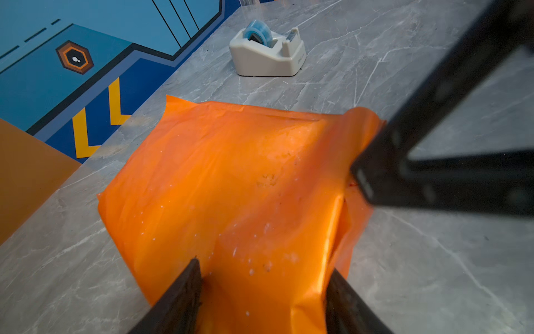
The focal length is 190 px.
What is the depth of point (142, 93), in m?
0.419
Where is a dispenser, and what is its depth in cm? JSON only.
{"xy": [269, 57], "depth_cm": 28.2}
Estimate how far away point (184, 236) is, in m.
0.110
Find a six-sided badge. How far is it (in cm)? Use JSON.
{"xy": [75, 57], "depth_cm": 32.4}
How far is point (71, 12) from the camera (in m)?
0.307
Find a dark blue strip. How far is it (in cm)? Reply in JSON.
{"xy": [98, 124], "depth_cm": 37.1}
